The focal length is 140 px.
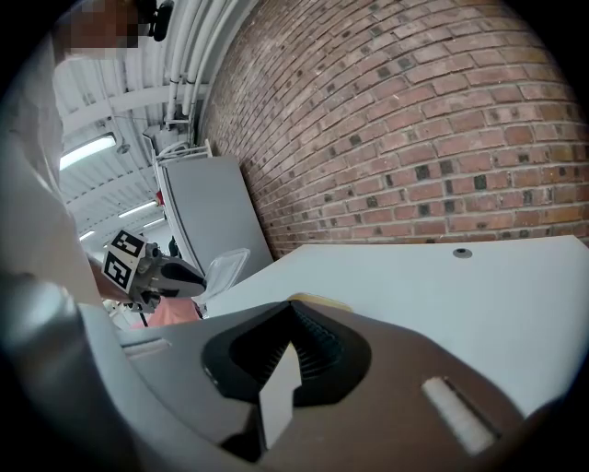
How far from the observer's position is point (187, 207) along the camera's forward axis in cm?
71.0

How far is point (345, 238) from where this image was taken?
62.2 centimetres

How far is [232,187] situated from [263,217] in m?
0.325

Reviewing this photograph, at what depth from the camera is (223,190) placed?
86.9cm

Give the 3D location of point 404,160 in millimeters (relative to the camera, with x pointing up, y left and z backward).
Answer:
(232, -348, -341)

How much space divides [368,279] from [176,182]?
1.069 metres

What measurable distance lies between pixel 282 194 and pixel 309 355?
820 millimetres

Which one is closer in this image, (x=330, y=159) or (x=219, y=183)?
(x=330, y=159)

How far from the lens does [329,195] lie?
600mm

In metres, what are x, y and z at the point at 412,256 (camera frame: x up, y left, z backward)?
(-0.068, -0.357, -0.342)

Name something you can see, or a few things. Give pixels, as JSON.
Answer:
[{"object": "dish", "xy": [317, 300]}, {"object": "lid", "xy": [226, 266]}, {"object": "table", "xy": [460, 296]}]

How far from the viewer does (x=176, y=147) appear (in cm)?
105.9

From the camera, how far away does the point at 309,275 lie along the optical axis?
484mm

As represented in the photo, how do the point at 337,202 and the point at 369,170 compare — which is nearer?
the point at 369,170

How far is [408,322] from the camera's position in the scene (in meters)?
0.183

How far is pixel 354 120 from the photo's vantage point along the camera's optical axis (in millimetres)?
389

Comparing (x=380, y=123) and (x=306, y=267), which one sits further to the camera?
(x=306, y=267)

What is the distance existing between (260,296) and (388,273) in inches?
16.05
